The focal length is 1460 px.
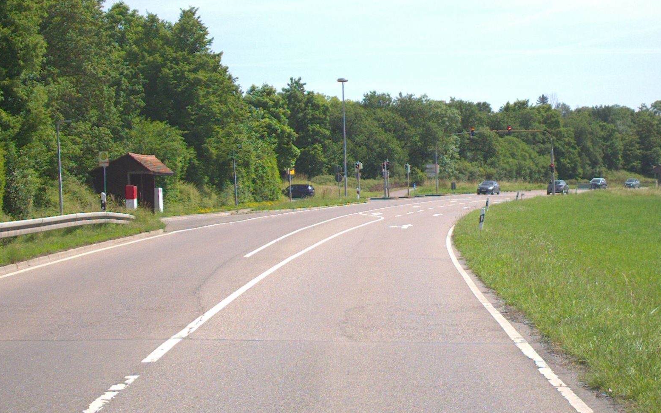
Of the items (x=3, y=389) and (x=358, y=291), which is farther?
(x=358, y=291)

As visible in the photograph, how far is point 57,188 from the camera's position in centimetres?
6112

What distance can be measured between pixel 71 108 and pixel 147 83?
1221 cm

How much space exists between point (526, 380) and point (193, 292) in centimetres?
983

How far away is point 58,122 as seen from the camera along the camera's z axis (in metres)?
57.0

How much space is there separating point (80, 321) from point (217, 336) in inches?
89.3

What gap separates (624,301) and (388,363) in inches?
205

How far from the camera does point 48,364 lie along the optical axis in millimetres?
12368

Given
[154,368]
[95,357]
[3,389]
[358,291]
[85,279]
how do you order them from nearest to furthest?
[3,389], [154,368], [95,357], [358,291], [85,279]

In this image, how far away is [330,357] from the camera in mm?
12915

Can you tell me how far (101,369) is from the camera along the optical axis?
1205 centimetres

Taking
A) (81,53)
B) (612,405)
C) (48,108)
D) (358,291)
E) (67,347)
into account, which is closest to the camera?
(612,405)

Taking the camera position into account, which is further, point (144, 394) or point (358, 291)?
point (358, 291)

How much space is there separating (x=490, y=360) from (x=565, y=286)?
734 centimetres

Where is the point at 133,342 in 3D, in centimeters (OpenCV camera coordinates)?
(-189, 130, 1403)

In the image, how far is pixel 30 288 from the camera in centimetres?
2183

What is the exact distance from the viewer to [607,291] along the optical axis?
59.8 ft

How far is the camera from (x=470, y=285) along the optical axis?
23032mm

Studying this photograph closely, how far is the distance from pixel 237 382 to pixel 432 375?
165cm

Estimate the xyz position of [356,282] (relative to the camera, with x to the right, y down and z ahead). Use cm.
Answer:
(42, 120, 2323)

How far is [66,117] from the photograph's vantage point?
57.2 metres

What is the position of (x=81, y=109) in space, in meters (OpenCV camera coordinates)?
(-11.86, -4.60, 69.61)
